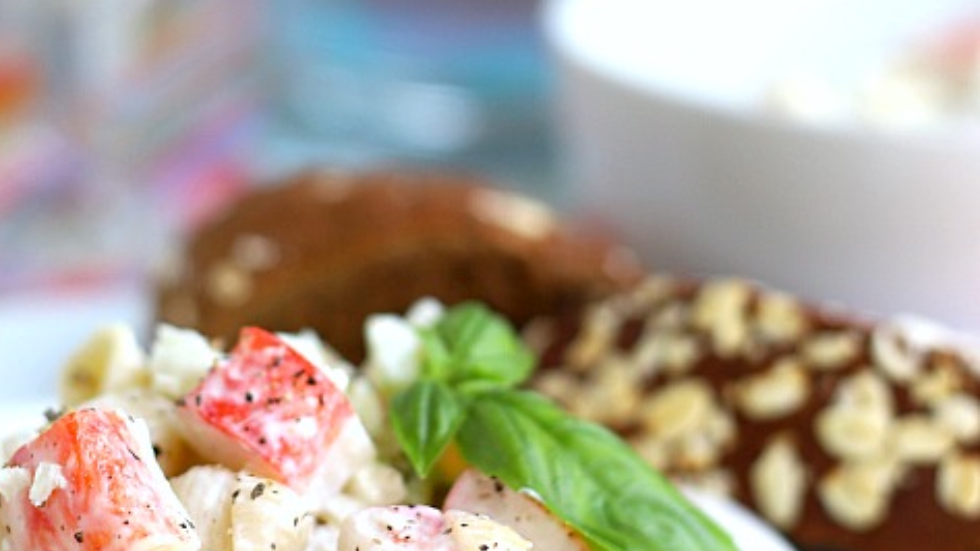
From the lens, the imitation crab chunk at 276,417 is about 49 cm away.
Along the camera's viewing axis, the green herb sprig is 50 cm out.
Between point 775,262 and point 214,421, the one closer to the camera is point 214,421.
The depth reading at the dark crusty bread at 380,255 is 62 cm.
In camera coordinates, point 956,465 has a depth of 56 cm.
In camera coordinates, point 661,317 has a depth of 60 cm.
